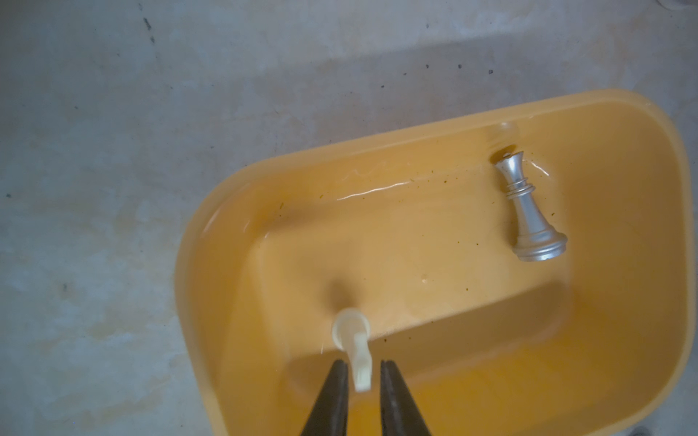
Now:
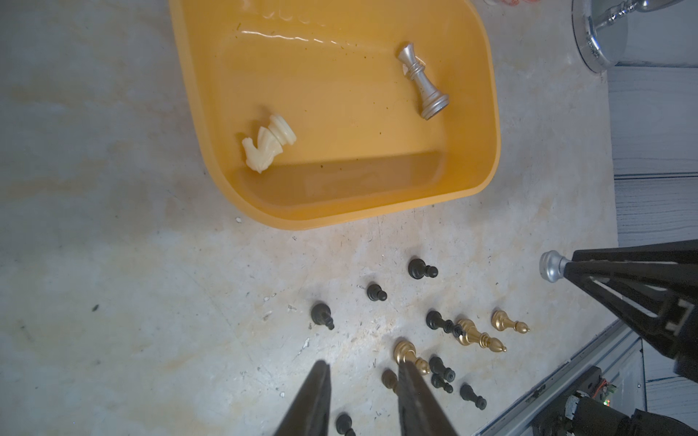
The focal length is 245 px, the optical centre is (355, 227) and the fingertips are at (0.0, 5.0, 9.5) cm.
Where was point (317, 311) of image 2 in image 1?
out of view
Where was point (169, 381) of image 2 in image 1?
out of view
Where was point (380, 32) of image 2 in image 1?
[470, 149]
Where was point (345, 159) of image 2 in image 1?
[415, 327]
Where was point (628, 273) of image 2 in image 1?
out of view
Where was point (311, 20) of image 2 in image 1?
[372, 170]
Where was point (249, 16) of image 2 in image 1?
[294, 194]
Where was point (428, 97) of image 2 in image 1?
[532, 235]
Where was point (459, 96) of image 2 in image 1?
[600, 211]
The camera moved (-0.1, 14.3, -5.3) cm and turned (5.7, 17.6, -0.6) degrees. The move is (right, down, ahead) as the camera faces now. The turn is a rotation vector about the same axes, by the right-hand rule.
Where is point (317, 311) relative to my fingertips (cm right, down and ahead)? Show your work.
Same point in image 1: out of view, so can't triangulate
Estimated depth ≈ 20.9 cm
Right of the camera ≈ -3.2 cm
Down from the camera ≈ 6.7 cm
Offset = (right, down, depth) - fingertips = (-3.2, 6.7, 20.9) - (0.0, 5.0, 9.5) = (-3.2, 1.7, 11.4) cm
Would the fingertips close on that exact spot? no
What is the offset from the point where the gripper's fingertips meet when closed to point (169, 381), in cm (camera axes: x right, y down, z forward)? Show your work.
Same point in image 1: out of view, so can't triangulate
Estimated depth ≈ 17.3 cm
Right of the camera ≈ -13.3 cm
Down from the camera ≈ 10.2 cm
Offset = (right, down, depth) - fingertips = (-13.3, 10.2, 17.3) - (0.0, 5.0, 9.5) = (-13.3, 5.2, 7.8) cm
Would the fingertips close on that exact spot? no
